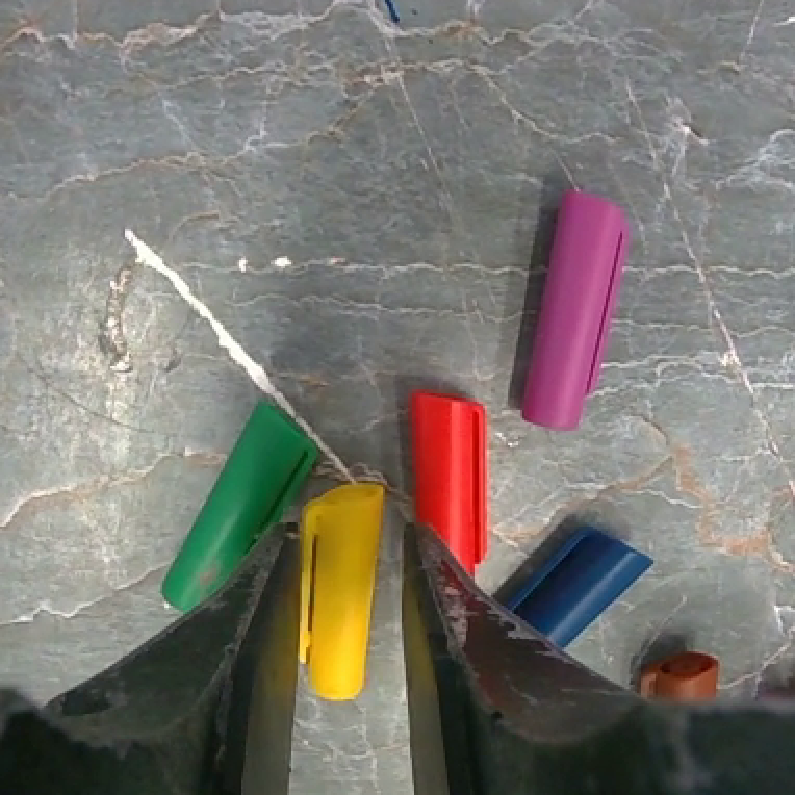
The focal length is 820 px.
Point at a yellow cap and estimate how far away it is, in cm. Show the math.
Location: (342, 521)
Opposite edges: (322, 695), (345, 486)
Size in pixels = √((345 - 322)² + (695 - 486)²) = 210 px
Real size ≈ 4.1 cm
Depth = focal length · real size / size in pixels = 820 · 4.1 / 210 = 16.0 cm
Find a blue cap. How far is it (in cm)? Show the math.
Location: (592, 569)
Opposite edges: (551, 555), (604, 608)
Size in pixels = √((604 - 551)² + (608 - 555)²) = 75 px
Real size ≈ 1.4 cm
Depth = focal length · real size / size in pixels = 820 · 1.4 / 75 = 15.3 cm
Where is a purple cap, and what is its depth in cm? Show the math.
Location: (587, 257)
Opposite edges: (554, 426), (600, 198)
Size in pixels = √((600 - 554)² + (426 - 198)²) = 233 px
Real size ≈ 4.1 cm
Depth = focal length · real size / size in pixels = 820 · 4.1 / 233 = 14.4 cm
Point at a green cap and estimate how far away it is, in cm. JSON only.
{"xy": [269, 465], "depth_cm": 14.6}
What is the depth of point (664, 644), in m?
0.172
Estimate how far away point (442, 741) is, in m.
0.078
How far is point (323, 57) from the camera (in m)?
0.141
